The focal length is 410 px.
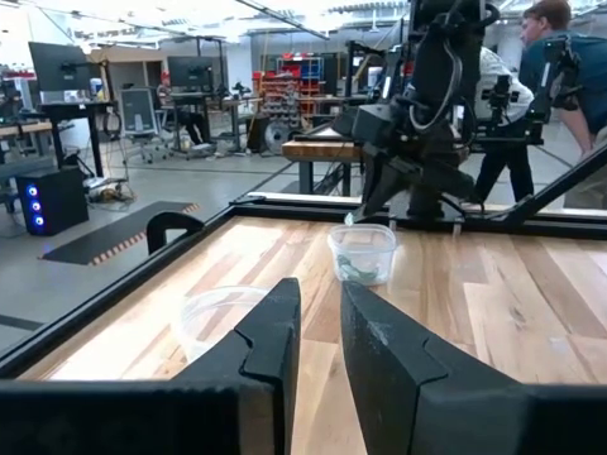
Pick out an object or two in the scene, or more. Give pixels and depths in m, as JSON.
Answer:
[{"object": "person", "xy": [588, 89], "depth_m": 1.579}]

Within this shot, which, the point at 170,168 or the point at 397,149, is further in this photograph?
the point at 170,168

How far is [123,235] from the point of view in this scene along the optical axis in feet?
9.878

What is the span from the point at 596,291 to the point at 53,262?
113.11 inches

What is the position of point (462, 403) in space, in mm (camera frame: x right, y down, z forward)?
(19, 21, 48)

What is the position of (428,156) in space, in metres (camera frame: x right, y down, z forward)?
(0.143, -0.082, 0.479)

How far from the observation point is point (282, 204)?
0.852m

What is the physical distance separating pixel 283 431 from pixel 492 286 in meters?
0.525

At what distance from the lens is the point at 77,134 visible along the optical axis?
13.013 ft

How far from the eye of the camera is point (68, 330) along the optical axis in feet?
1.428

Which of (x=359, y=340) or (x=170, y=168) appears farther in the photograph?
(x=170, y=168)

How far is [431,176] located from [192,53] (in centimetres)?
518.8

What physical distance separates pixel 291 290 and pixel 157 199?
145.45 inches

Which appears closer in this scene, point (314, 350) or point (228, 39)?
point (314, 350)

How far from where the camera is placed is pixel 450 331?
0.437 metres

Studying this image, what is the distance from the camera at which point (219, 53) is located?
4895mm

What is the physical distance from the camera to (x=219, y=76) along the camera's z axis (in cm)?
500.3

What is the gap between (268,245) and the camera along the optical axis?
26.57 inches
